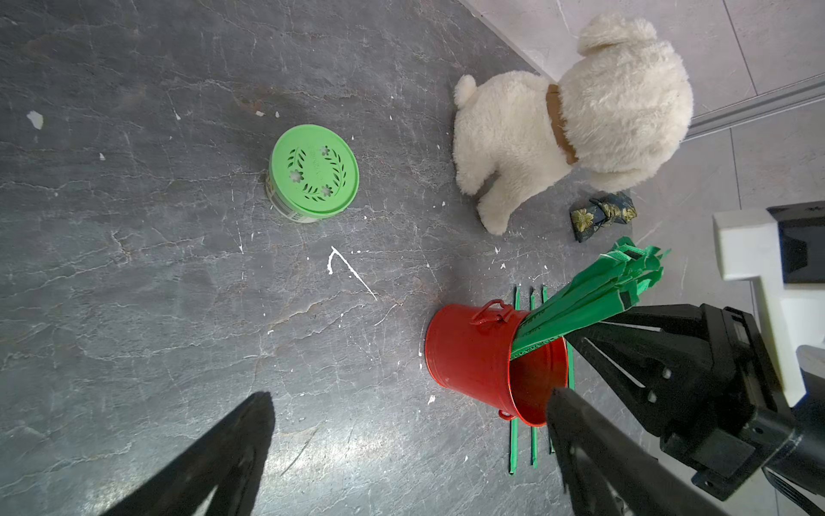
If this image were displayed mirrored, would the cream plush dog show up on the right or left half?
left
Which sits closer to the frame's left border: the green-lidded jar or the cream plush dog?
the green-lidded jar
